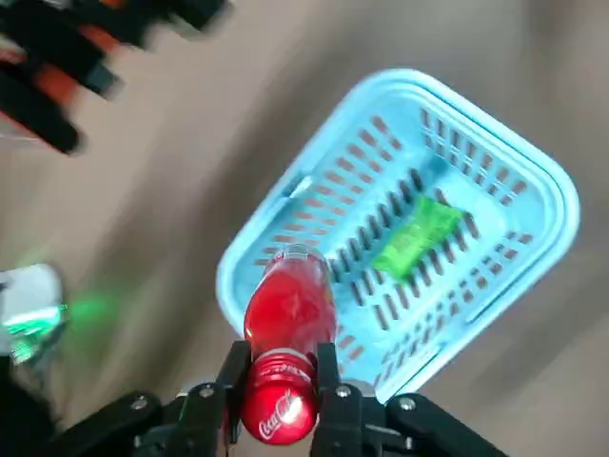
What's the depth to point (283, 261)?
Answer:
Depth: 0.223 metres.
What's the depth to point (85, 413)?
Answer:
Depth: 0.772 metres.
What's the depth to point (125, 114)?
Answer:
Depth: 0.749 metres.
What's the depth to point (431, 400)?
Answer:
Depth: 0.491 metres.
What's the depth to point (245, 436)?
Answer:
Depth: 0.607 metres.
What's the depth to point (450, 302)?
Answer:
Depth: 0.409 metres.
